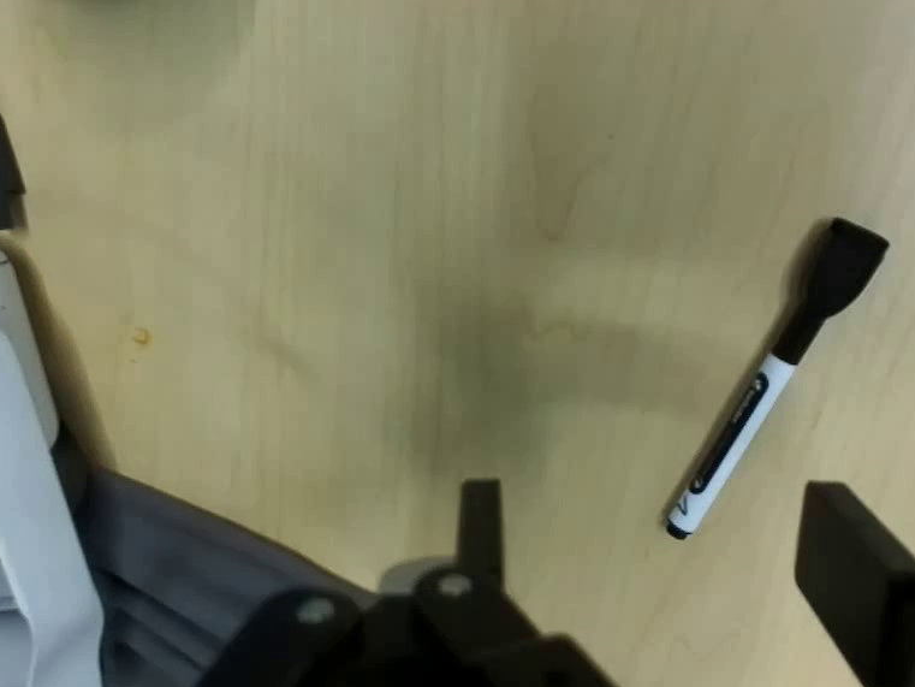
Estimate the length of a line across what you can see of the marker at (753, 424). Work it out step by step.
Real span ≈ 12.4 cm
Edges: (693, 532), (864, 228)
Apparent span = √((864 − 693)² + (532 − 228)²) = 349 px
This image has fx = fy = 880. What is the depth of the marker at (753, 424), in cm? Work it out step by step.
Distance = focal length × real span / apparent span = 880 × 12.4 / 349 = 31.3 cm
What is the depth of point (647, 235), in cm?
30.9
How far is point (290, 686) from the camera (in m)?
0.100
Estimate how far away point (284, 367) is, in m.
0.362
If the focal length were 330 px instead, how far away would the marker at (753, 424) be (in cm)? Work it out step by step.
Distance = focal length × real span / apparent span = 330 × 12.4 / 349 = 11.7 cm
